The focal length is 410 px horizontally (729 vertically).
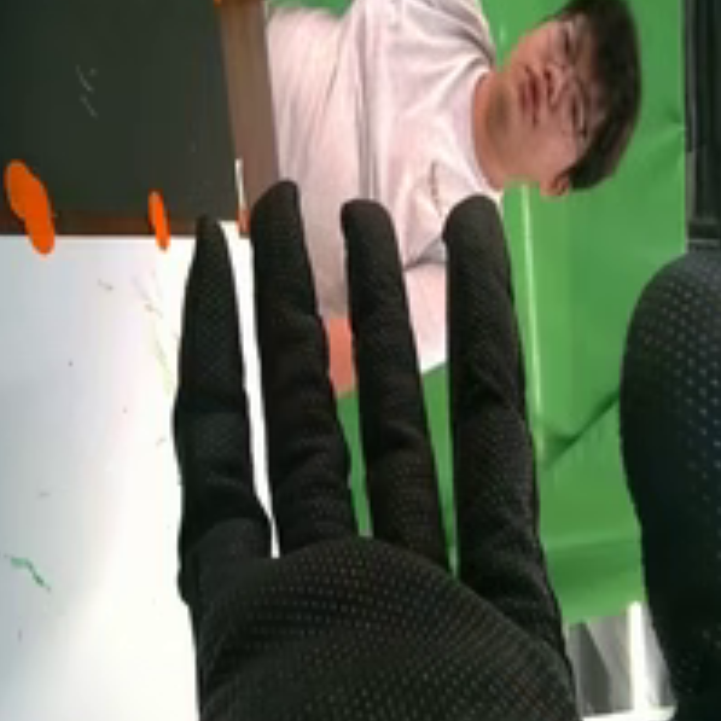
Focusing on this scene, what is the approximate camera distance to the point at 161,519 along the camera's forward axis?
0.763 ft

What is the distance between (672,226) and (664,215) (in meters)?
0.028

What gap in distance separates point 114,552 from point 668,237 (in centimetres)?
152.5

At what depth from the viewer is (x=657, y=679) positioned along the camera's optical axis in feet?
7.326

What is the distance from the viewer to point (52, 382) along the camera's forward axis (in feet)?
0.560

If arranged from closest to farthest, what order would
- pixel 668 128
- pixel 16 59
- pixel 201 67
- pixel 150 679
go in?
pixel 16 59
pixel 150 679
pixel 201 67
pixel 668 128

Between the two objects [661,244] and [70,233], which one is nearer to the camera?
[70,233]

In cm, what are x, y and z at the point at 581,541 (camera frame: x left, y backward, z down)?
(-71.2, -131.1, 32.9)

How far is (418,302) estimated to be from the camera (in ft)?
2.434

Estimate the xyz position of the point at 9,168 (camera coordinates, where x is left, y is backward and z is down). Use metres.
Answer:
(0.137, -0.159, -0.042)

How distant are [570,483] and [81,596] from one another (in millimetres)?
1392

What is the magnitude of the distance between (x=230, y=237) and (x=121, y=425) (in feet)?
0.508

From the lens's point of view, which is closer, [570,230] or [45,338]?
[45,338]

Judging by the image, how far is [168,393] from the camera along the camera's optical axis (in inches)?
9.77

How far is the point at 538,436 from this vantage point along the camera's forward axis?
4.351 feet

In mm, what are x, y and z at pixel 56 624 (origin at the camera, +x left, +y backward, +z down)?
(122, -164, 60)

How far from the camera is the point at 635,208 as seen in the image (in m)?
1.262

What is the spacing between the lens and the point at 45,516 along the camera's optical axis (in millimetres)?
163

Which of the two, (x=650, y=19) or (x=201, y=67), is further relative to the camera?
(x=650, y=19)

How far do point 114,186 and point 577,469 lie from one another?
4.559 ft

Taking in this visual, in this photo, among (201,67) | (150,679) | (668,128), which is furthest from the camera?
(668,128)

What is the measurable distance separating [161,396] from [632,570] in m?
1.509

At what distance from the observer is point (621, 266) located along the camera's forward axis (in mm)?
1270
